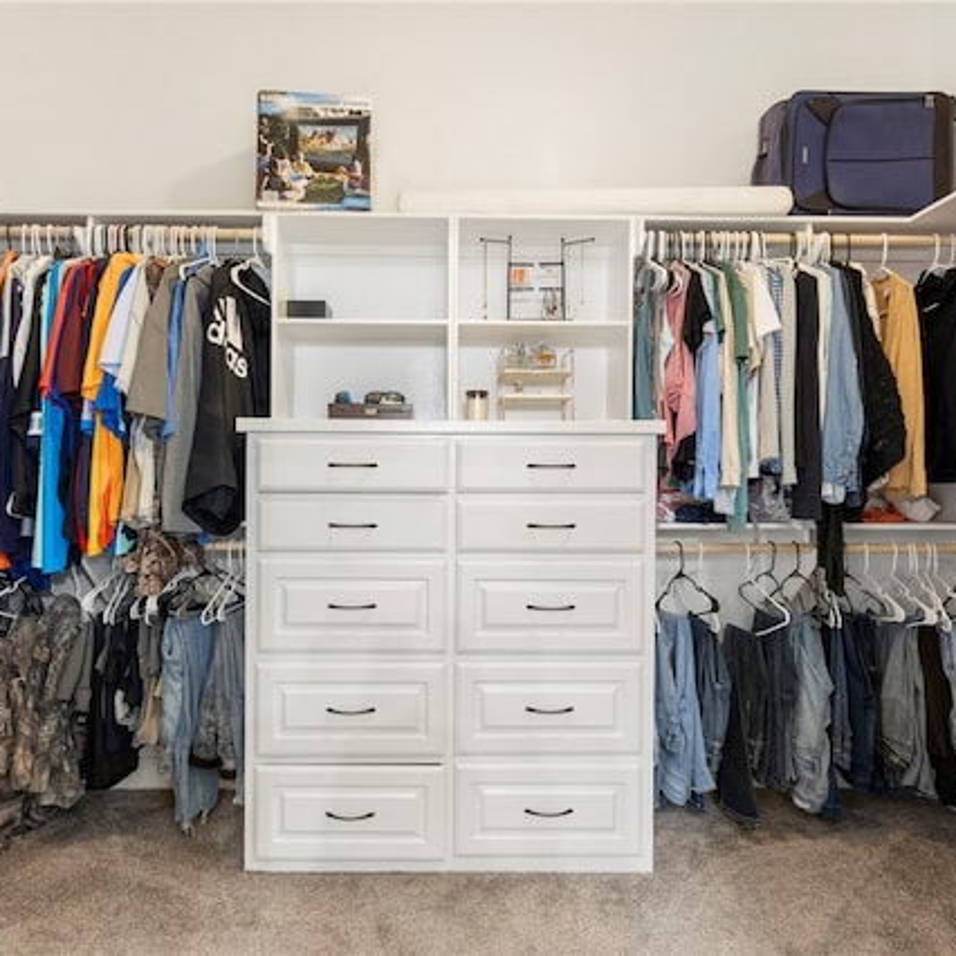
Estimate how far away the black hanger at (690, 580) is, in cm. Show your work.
Edges: (680, 540), (662, 611)
True size: about 25.6 cm
Apparent size = sqrt((680 - 662)^2 + (611 - 540)^2) = 73 px
Focal length: about 690 px
Depth = focal length * true size / apparent size = 690 * 25.6 / 73 = 242.0 cm
